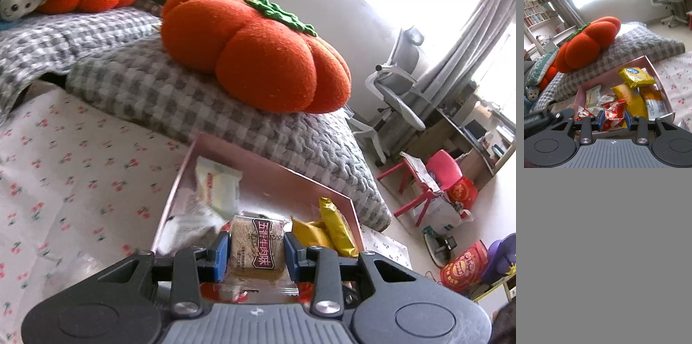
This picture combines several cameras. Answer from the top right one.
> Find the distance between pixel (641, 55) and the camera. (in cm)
29.3
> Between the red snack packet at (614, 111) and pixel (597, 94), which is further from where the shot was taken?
pixel (597, 94)
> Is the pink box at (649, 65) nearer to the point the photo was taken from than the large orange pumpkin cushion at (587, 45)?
yes
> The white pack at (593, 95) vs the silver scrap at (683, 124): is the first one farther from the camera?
yes
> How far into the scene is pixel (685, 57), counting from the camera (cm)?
22.6
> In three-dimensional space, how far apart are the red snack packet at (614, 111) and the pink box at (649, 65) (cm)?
15.9
